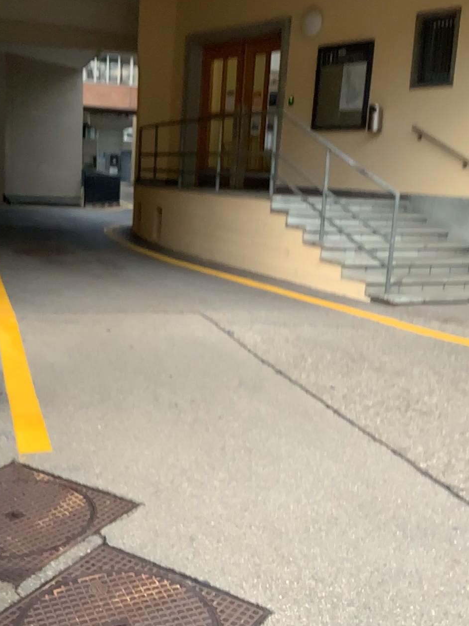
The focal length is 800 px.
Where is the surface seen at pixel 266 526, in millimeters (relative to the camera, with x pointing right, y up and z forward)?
(122, -828, 3101)

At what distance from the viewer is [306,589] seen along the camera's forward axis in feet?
8.80

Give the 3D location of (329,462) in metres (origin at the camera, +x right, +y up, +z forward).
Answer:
(0.44, -0.70, 3.76)

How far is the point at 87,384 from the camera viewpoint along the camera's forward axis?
4535mm

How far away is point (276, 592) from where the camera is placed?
8.69 feet

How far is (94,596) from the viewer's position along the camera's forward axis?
8.35ft

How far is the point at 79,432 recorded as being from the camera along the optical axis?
3868 millimetres

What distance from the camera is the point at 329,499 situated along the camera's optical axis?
3371 millimetres

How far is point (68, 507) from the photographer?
312 cm

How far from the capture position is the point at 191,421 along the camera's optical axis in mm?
4116

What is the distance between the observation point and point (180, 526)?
3.06 metres
